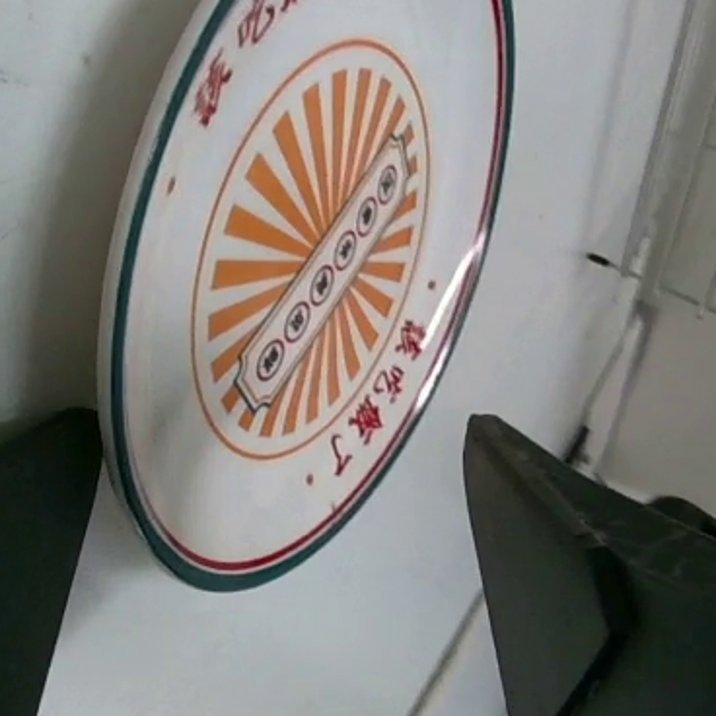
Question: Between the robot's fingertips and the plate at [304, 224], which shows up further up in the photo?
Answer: the plate at [304, 224]

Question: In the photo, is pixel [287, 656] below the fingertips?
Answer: yes

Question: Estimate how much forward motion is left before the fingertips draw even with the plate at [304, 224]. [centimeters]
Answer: 6

